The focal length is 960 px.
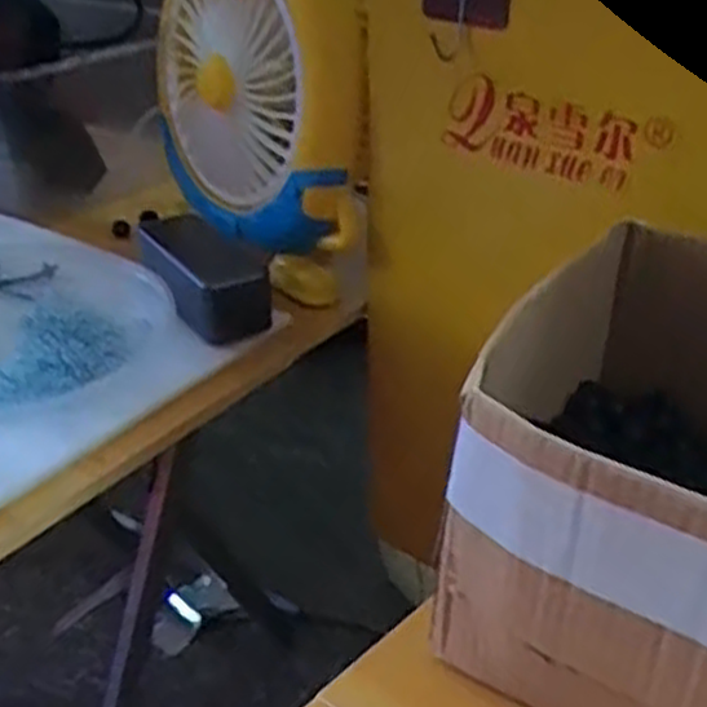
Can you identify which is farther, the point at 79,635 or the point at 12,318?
the point at 79,635

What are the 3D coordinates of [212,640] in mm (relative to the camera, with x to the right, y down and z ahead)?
(-170, 345, 1130)

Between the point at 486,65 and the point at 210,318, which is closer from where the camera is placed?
the point at 486,65

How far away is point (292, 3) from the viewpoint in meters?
0.684

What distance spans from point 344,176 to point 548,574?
1.438 feet

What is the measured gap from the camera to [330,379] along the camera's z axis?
1803 millimetres

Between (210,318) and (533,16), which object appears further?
(210,318)

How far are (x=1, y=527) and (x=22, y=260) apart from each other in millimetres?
309

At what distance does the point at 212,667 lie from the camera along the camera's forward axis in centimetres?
109.5

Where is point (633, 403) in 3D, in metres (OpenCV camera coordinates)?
(0.152, 0.028, 0.518)

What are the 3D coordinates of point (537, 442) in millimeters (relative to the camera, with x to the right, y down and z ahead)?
(65, 32, 338)

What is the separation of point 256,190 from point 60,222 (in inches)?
11.14

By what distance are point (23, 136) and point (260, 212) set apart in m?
0.260

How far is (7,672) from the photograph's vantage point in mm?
1141

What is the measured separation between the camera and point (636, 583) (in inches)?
13.18

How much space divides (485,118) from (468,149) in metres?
0.025

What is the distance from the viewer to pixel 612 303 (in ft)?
1.744

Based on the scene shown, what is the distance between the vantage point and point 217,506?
175.9 cm

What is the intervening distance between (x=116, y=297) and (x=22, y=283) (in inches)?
3.98

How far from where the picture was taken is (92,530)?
3.971 feet

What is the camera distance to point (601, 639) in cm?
35.9

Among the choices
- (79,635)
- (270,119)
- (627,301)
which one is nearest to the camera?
(627,301)

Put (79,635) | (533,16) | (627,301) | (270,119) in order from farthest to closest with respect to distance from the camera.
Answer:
(79,635) → (270,119) → (533,16) → (627,301)
